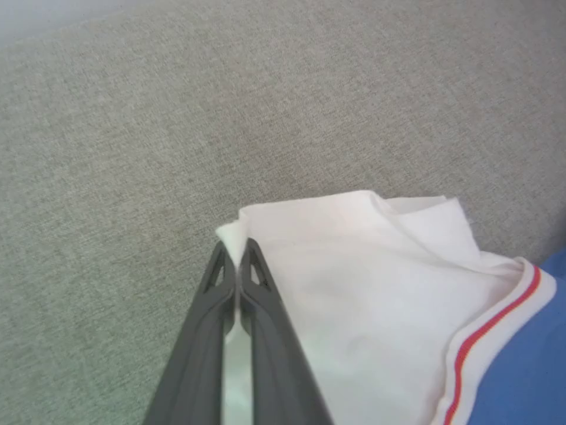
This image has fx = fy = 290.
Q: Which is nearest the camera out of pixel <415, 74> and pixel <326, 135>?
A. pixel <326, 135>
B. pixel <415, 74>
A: A.
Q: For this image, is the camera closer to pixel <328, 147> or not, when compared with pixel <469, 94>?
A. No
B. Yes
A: B.
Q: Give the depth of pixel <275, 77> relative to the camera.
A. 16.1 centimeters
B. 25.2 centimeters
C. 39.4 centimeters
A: A.
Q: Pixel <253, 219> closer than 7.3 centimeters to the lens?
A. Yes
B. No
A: B.
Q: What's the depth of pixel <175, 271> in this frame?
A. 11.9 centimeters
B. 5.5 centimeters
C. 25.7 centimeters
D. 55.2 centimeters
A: A.
